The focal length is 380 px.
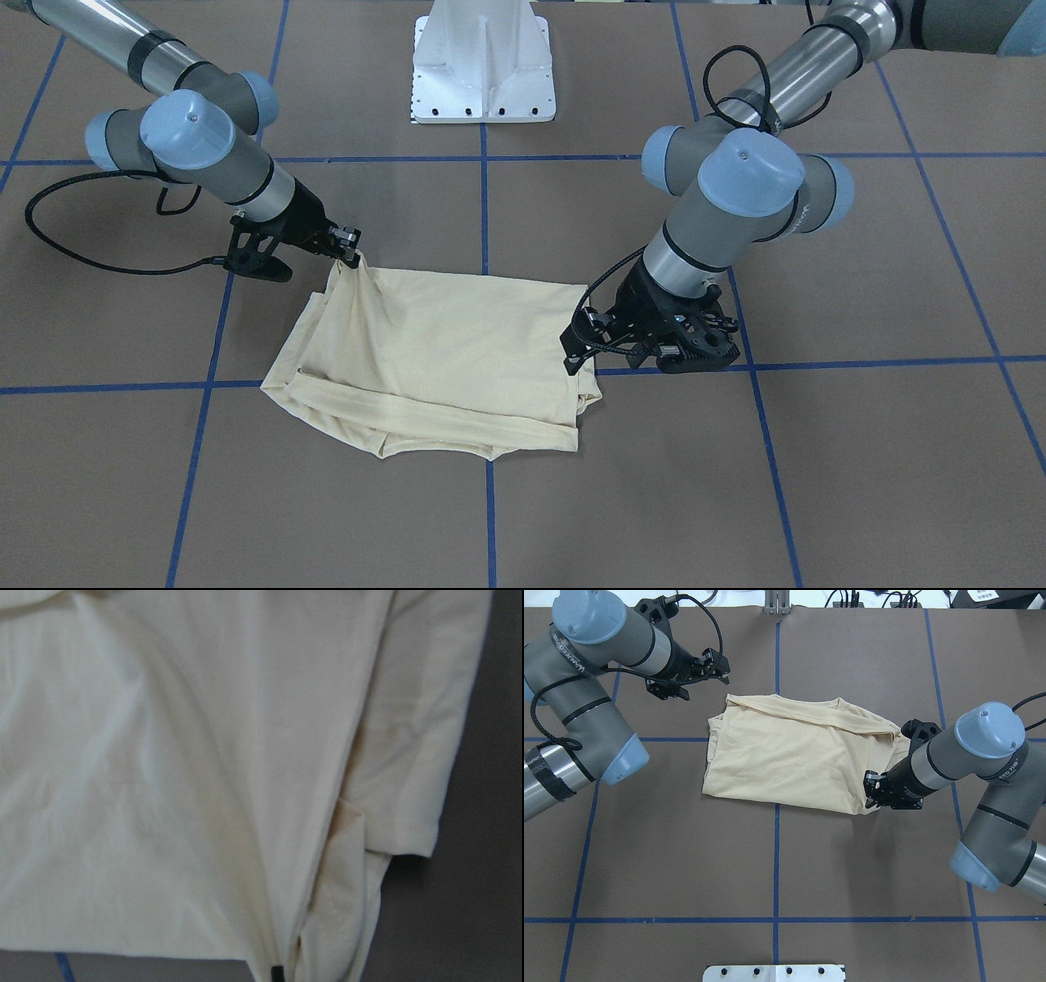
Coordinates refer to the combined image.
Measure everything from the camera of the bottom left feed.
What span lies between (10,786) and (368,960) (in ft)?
0.786

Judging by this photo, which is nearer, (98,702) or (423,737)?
(423,737)

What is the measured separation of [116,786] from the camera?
0.218m

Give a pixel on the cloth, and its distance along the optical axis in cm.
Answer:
(203, 752), 19.6 cm

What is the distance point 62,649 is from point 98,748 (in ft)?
0.198

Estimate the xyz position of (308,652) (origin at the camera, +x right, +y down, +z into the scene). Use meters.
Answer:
(0.021, -0.062, 0.176)

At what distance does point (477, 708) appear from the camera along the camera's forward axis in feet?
0.520

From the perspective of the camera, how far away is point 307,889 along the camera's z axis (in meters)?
0.171

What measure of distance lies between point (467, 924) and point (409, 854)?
1.70 inches

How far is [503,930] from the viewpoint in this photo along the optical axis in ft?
0.546

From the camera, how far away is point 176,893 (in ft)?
0.703

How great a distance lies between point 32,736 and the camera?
234mm

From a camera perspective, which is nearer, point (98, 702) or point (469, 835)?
point (469, 835)

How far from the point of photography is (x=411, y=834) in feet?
0.545

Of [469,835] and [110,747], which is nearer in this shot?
[469,835]

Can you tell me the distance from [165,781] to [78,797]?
0.064 meters

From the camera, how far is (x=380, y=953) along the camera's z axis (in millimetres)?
184

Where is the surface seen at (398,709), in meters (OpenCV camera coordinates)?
(0.061, -0.034, 0.168)
